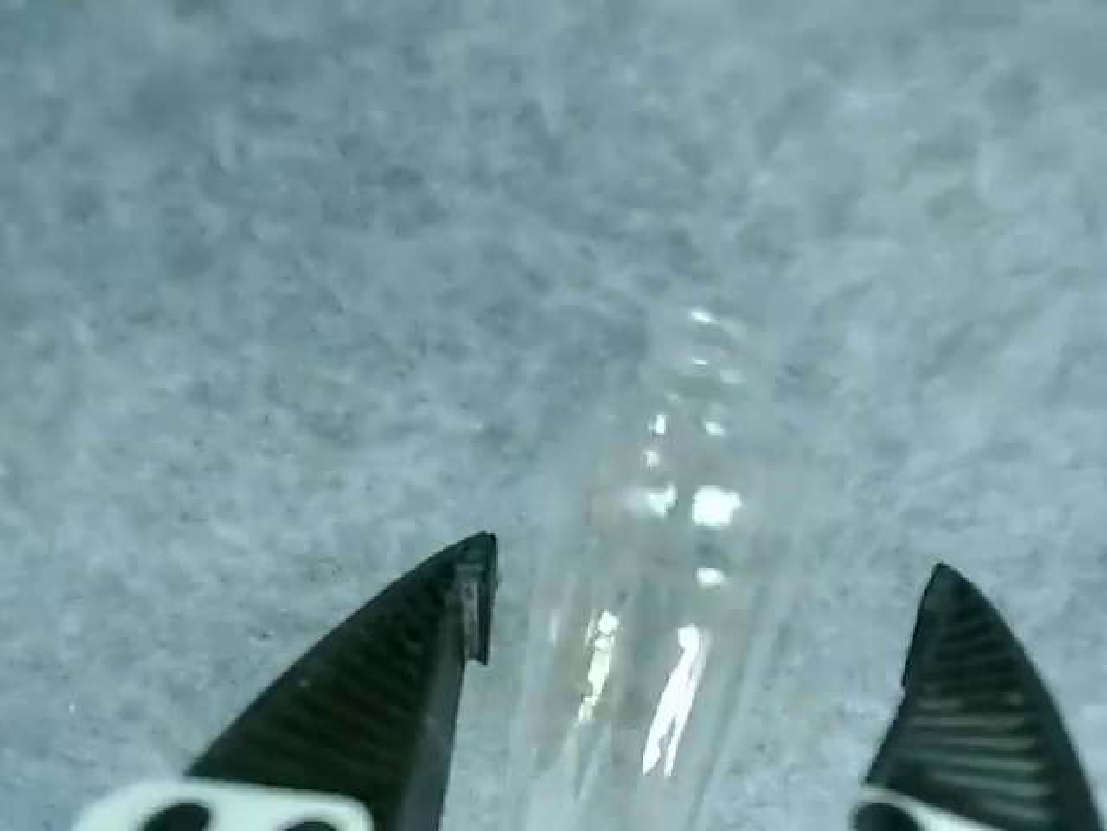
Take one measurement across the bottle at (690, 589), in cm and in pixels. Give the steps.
Physical size ≈ 4.9 cm
Opposite edges: (551, 555), (784, 613)
Apparent size = √((784 − 551)² + (613 − 555)²) = 240 px
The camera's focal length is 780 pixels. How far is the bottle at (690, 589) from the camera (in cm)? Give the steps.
Distance from the camera = focal length × physical size ÷ apparent size = 780 × 4.9 ÷ 240 = 15.9 cm
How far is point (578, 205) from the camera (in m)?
0.125
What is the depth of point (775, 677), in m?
0.167
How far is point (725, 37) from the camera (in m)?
0.114
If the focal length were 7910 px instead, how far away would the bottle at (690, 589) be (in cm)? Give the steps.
Distance from the camera = focal length × physical size ÷ apparent size = 7910 × 4.9 ÷ 240 = 161.5 cm
